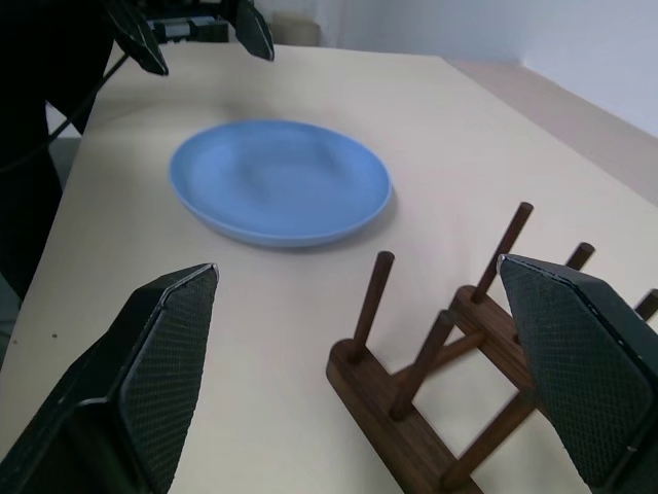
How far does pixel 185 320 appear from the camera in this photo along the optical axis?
8.0cm

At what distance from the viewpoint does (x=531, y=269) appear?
90mm

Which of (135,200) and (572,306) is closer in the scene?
(572,306)

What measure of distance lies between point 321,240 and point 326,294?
4.4cm

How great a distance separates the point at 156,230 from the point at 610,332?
28.9 cm

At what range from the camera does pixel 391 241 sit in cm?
32.8

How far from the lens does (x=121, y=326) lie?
0.224ft

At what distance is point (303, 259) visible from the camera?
0.969ft

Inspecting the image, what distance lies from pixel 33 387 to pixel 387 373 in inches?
7.08

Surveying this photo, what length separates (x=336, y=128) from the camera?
18.76 inches

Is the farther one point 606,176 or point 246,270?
point 606,176

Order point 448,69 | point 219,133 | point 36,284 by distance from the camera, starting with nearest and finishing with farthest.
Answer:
point 36,284 < point 219,133 < point 448,69

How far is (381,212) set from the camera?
0.359 meters

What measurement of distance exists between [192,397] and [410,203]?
32.1cm

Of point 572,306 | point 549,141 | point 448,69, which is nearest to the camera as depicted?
point 572,306

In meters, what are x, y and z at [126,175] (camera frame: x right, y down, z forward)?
(-0.169, -0.060, 0.346)

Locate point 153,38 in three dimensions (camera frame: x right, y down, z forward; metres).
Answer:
(-0.110, -0.133, 0.258)

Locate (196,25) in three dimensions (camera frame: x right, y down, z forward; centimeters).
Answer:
(-10.2, -17.6, 32.1)

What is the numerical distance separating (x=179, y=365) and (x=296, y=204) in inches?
10.69

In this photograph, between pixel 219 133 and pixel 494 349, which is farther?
pixel 219 133

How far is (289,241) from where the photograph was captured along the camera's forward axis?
0.290 metres

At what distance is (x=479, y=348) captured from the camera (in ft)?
0.854

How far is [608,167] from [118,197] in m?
0.558
